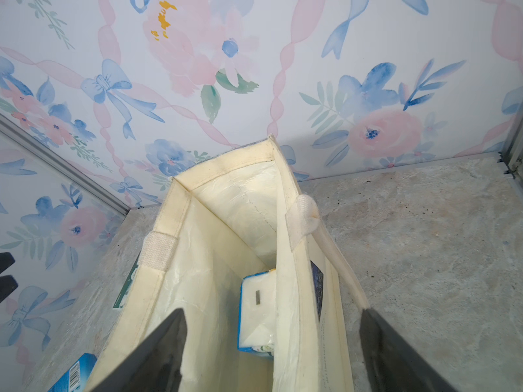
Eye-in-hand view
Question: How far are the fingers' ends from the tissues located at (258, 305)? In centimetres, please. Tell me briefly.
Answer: 24.2 centimeters.

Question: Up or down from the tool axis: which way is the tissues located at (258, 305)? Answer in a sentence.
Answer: It's down.

